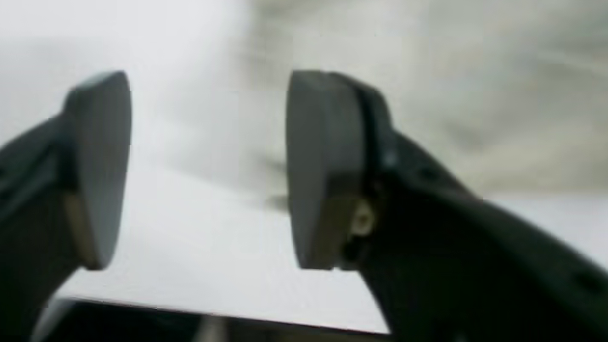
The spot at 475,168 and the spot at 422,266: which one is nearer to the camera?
the spot at 422,266
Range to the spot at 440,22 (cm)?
17.9 centimetres
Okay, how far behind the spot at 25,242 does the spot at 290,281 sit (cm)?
16.8 centimetres
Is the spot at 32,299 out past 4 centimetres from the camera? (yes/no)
yes
